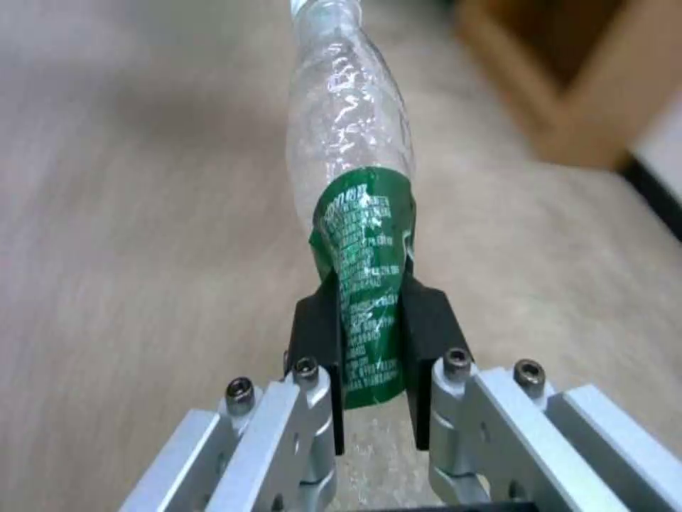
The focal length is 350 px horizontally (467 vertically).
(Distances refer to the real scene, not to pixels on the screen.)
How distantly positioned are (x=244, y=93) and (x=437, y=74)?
506mm

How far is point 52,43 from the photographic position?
444 millimetres

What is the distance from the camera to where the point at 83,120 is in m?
0.39

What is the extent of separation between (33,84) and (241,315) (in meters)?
0.33

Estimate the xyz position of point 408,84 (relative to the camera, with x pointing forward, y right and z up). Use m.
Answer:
(0.748, 0.146, 0.268)

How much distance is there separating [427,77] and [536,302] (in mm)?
484

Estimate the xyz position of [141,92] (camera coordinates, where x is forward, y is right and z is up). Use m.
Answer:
(0.451, -0.258, 0.155)

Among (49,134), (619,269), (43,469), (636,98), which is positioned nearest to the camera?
(43,469)

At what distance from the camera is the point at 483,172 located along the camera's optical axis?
2.117 feet

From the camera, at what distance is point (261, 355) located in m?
0.31

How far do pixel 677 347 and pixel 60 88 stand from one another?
0.90 metres

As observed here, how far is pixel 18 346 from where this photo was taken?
254 mm

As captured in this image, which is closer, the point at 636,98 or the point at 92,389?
the point at 92,389

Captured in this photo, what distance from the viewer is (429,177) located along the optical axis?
0.57m

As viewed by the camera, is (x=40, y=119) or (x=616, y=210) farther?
(x=616, y=210)

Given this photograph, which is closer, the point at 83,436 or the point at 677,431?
the point at 83,436

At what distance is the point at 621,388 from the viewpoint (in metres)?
0.45

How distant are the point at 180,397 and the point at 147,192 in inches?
7.17

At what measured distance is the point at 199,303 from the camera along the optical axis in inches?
12.62

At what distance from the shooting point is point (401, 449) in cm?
30.9

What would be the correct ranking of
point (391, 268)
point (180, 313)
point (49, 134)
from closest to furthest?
point (391, 268), point (180, 313), point (49, 134)

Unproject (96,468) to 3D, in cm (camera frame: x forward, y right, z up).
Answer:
(23.1, -16.2, -10.8)

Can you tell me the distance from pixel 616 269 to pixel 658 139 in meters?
0.35
